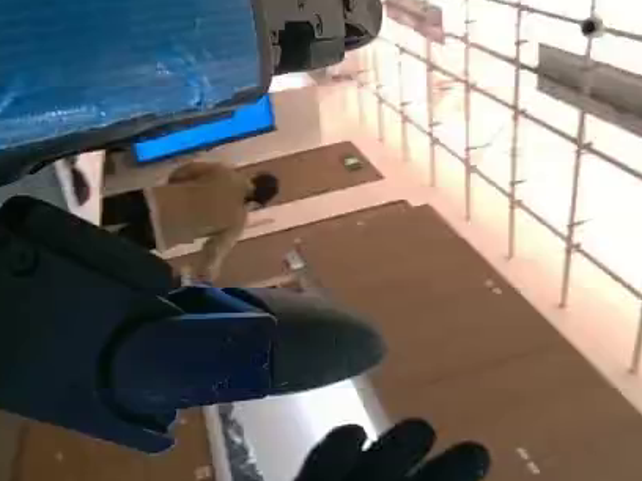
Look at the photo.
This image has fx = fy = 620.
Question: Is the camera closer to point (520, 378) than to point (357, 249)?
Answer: yes

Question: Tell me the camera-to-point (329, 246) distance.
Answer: Looking through the camera, point (329, 246) is about 376 cm away.

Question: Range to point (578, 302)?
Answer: The depth of point (578, 302) is 327 cm.

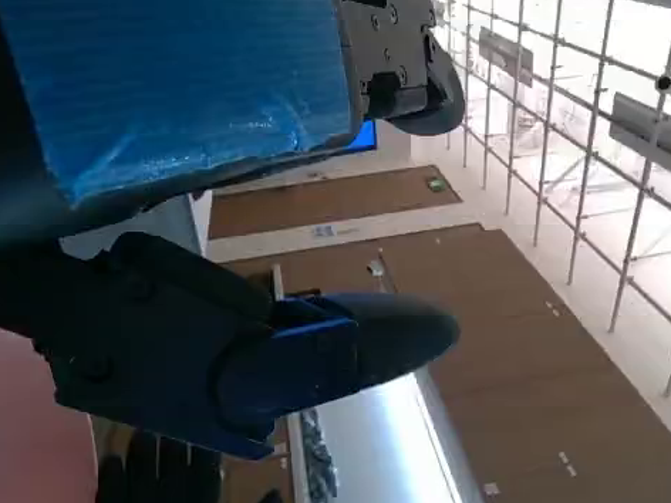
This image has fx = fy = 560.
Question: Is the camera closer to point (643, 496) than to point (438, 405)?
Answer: yes

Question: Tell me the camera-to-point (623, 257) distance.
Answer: Looking through the camera, point (623, 257) is about 340 cm away.

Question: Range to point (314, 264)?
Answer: The depth of point (314, 264) is 387 cm.

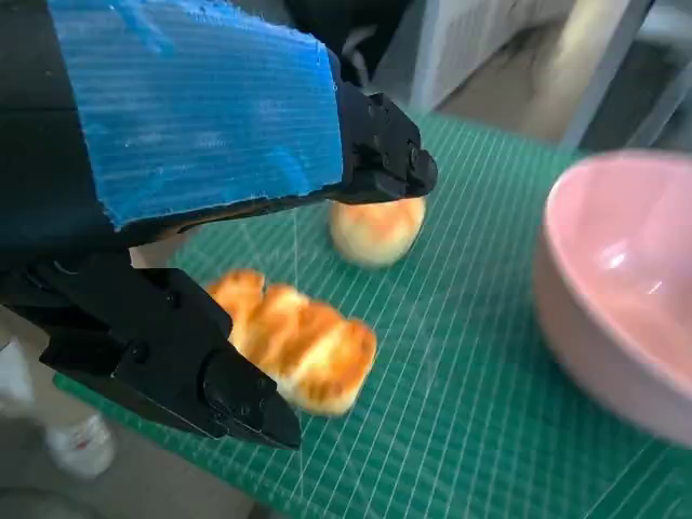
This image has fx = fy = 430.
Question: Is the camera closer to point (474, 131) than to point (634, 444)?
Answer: no

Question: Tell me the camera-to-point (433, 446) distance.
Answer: Looking through the camera, point (433, 446) is about 24 cm away.

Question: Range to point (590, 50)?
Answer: The depth of point (590, 50) is 205 cm.

